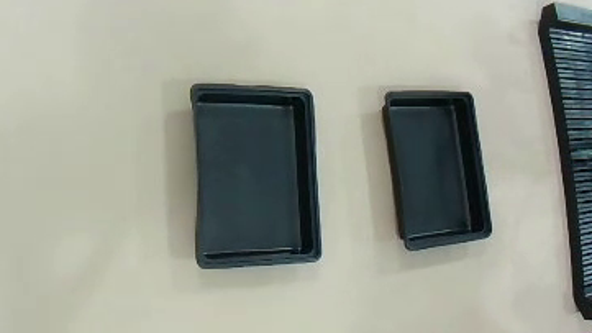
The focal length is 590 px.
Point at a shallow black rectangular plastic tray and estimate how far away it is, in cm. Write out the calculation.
Position in the image: (255, 133)
Endpoints: (198, 176), (316, 172)
Size in the image = √((316 − 198)² + (176 − 172)²) = 118 px
Actual size ≈ 12.8 cm
Depth = focal length × actual size ÷ size in the image = 590 × 12.8 ÷ 118 = 64.0 cm
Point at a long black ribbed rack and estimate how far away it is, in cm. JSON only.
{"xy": [591, 110], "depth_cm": 80.4}
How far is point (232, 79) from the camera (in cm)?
63.9
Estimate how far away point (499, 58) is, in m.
0.77
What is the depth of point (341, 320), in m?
0.67
